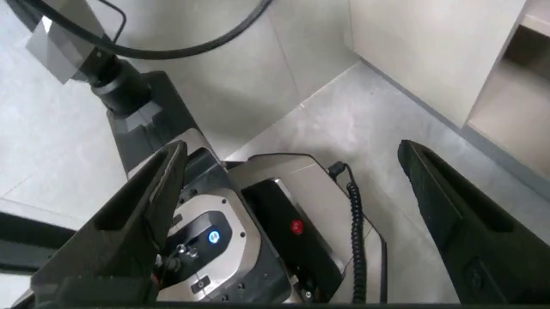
Not the pixel distance, the real one: how far is the point at (351, 73) from the point at (433, 263)? Give it in centimeters.
Answer:
62.8
Not the pixel distance, the real one: how far is the point at (194, 231) from the point at (192, 233)? Give it in centimeters.
Answer:
0.4
Not the pixel distance, the real one: how far is the point at (341, 136) from the point at (62, 40)? Give it in centimeters.
Answer:
73.9
